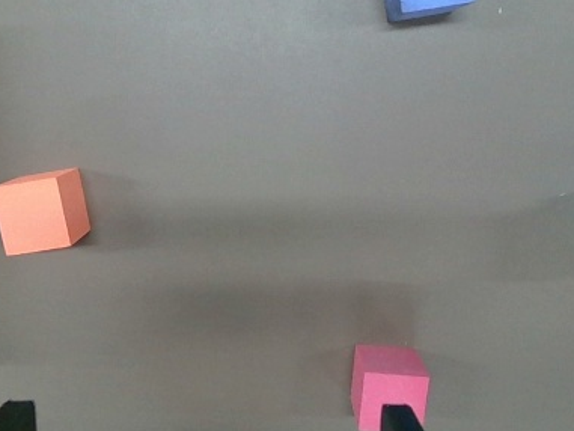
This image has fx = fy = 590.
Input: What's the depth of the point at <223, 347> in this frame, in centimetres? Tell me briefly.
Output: Somewhere near 58.7 centimetres.
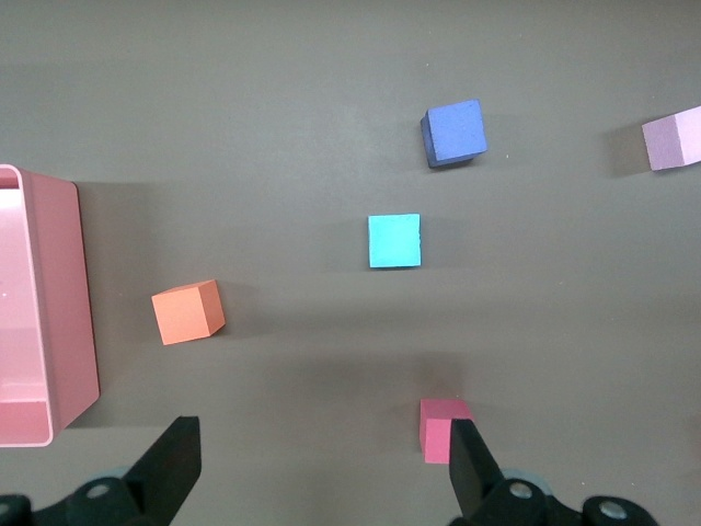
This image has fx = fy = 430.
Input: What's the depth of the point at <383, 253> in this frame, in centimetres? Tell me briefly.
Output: Somewhere near 49.8 centimetres.
